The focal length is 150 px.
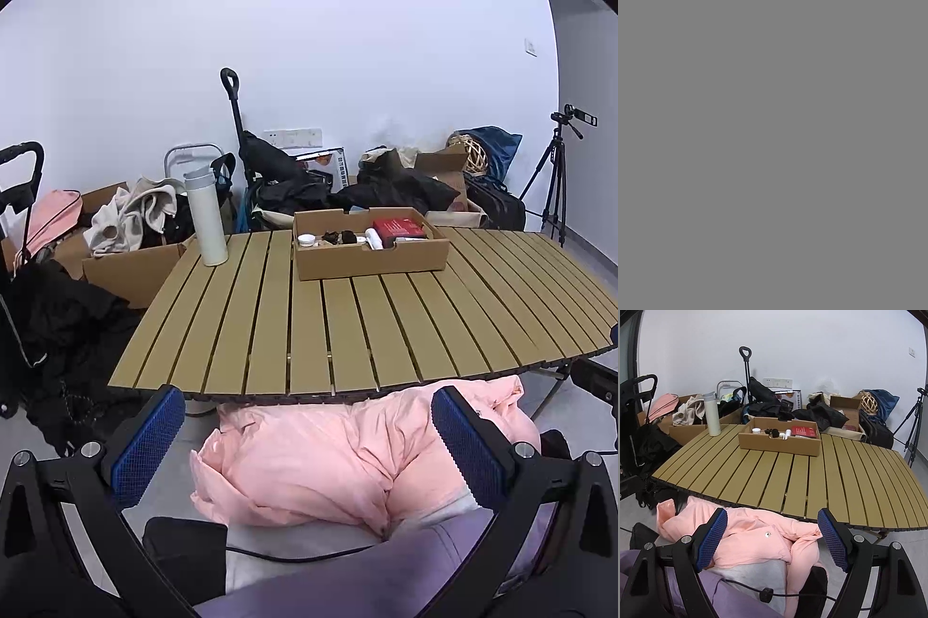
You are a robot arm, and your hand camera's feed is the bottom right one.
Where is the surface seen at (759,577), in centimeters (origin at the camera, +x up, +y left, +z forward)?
(-19.9, 2.4, 19.9)

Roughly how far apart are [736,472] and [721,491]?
0.089 m

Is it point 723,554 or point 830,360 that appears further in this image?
point 830,360

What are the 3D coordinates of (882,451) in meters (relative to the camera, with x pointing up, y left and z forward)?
(0.075, -0.586, 0.625)

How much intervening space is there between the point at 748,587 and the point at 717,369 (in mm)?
1558

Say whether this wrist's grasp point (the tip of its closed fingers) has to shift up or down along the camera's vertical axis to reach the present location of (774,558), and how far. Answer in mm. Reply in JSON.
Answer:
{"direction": "down", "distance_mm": 134}

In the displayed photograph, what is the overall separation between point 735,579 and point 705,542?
0.196 metres

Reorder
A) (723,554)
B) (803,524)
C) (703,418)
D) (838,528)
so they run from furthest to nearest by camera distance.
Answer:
(703,418), (803,524), (723,554), (838,528)

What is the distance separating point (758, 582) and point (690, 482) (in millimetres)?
368

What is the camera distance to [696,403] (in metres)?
0.817

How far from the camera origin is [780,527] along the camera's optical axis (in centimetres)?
29.2

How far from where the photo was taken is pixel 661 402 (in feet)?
3.555

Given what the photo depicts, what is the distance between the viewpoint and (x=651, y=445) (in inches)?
26.86

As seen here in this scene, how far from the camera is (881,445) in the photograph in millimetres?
797

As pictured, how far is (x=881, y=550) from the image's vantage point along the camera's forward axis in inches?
2.33

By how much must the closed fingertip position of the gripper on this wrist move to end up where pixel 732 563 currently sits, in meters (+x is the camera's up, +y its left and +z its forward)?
(-0.134, 0.074, 0.081)

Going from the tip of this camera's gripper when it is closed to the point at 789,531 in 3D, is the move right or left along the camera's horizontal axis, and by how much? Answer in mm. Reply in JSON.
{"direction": "right", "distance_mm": 33}

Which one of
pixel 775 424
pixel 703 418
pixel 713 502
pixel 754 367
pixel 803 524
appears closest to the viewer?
pixel 803 524

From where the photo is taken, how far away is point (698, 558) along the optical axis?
0.194 ft

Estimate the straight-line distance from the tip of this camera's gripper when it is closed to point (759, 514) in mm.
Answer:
193

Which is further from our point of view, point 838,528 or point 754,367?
point 754,367

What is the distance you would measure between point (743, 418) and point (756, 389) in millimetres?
275

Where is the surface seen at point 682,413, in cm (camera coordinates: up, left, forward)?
(35.6, 63.1, 82.6)

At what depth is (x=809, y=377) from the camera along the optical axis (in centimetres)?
104.0

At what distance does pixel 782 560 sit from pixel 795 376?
4.110 feet

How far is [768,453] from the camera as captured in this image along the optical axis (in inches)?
22.08
